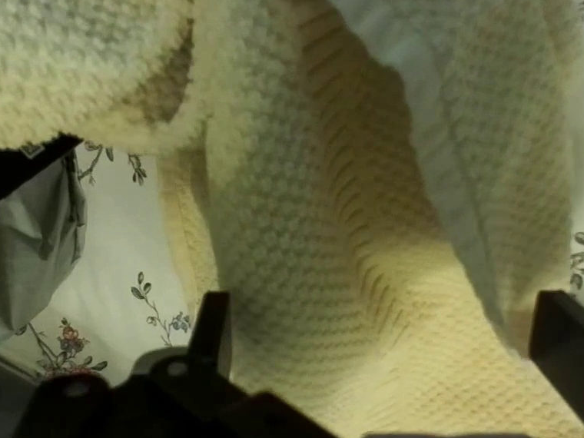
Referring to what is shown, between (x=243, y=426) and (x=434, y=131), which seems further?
(x=434, y=131)

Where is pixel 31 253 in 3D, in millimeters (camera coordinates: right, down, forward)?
(-108, 14, 230)

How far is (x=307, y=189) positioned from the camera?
0.147 metres

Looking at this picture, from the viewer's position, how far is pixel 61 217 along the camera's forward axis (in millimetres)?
253

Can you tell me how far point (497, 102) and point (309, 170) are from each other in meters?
0.049

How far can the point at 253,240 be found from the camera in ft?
0.480

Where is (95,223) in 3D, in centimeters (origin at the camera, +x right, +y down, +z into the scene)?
(-9.3, 0.2, 26.6)

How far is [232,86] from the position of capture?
13.2 cm

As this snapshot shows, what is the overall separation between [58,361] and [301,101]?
23.1 cm

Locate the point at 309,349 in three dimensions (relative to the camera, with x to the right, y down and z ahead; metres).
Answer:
(0.005, 0.038, 0.162)

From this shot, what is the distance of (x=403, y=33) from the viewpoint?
4.85 inches

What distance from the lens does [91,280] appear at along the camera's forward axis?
0.908 ft

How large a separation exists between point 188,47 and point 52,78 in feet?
0.107

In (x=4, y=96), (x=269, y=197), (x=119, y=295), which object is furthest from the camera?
(x=119, y=295)

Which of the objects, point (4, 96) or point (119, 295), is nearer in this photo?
point (4, 96)

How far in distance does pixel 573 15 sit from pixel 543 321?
0.099 m

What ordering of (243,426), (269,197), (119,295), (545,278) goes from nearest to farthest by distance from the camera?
(243,426), (269,197), (545,278), (119,295)

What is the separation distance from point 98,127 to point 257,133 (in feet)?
0.127

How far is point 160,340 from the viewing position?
27.7 centimetres

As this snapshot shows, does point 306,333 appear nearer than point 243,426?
No

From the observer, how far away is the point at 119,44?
0.405ft

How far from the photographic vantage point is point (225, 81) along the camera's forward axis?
0.433 feet

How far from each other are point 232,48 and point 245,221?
4.2 cm
